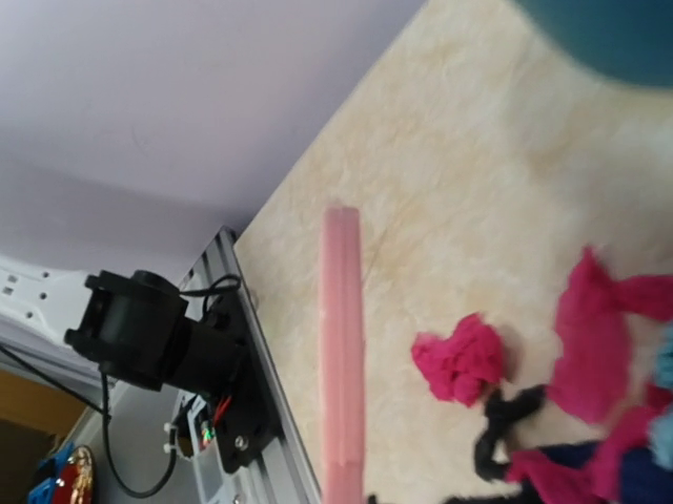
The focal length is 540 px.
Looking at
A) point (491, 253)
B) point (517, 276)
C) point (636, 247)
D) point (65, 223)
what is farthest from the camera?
point (65, 223)

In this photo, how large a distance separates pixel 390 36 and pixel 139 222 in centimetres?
36.9

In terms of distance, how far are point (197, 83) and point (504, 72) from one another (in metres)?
0.32

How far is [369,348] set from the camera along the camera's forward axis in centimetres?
38.0

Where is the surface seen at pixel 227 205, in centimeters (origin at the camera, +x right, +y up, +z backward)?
(-12.7, 5.8, -64.8)

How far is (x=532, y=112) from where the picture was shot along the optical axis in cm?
36.2

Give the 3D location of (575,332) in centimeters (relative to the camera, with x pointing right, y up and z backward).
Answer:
(12.5, -4.1, -26.0)

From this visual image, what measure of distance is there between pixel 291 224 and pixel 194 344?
164mm

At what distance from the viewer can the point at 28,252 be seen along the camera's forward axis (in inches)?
23.67

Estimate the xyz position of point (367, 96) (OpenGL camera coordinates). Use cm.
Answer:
(3.8, 16.3, -54.7)

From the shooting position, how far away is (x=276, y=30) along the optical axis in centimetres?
55.6

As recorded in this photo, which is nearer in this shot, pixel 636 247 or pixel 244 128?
pixel 636 247

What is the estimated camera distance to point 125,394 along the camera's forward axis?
0.68 m

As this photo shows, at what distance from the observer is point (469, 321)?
0.32 meters

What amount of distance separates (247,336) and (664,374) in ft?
1.19

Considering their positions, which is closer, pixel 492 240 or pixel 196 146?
pixel 492 240

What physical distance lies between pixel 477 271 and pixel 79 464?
0.58m

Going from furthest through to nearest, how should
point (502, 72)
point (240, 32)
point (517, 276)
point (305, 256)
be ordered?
1. point (240, 32)
2. point (305, 256)
3. point (502, 72)
4. point (517, 276)

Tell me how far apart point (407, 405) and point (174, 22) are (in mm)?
436

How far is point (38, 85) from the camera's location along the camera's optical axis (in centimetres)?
50.1

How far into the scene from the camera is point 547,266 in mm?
300

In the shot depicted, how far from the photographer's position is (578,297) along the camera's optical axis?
263 millimetres

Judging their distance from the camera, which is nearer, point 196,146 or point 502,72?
point 502,72
